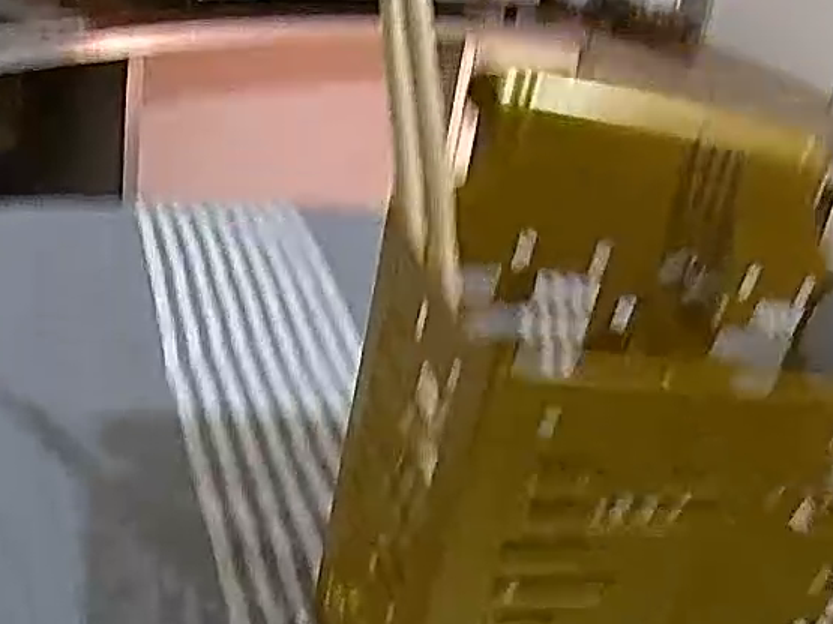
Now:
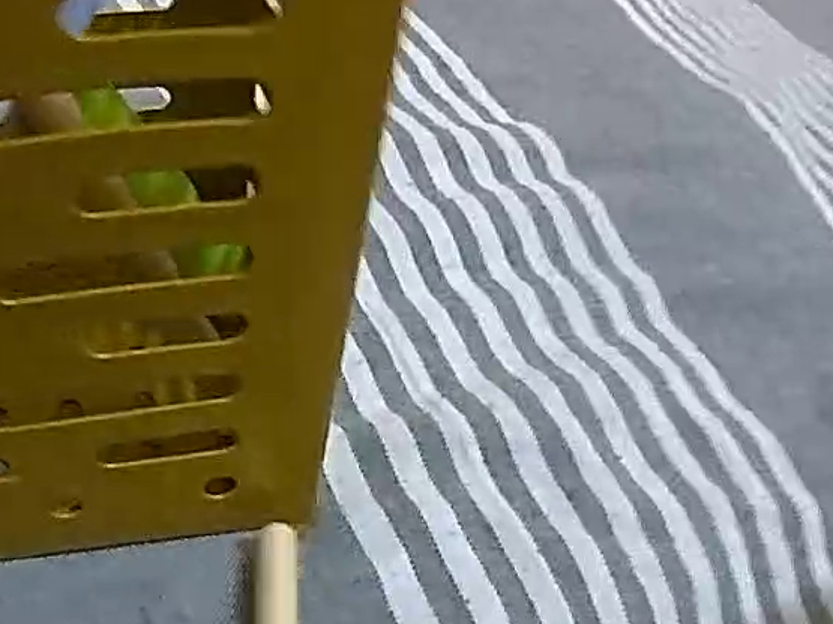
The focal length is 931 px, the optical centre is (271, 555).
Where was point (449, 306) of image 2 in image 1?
out of view
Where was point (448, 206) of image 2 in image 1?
hidden
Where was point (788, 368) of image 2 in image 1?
out of view
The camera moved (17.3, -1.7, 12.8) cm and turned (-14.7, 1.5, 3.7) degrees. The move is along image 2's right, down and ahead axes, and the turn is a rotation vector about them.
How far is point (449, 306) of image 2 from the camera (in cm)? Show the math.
In image 1: out of view, so can't triangulate
Depth by eye ≈ 17.2 cm
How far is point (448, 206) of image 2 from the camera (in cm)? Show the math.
In image 1: hidden, so can't triangulate
Depth by eye ≈ 19.0 cm
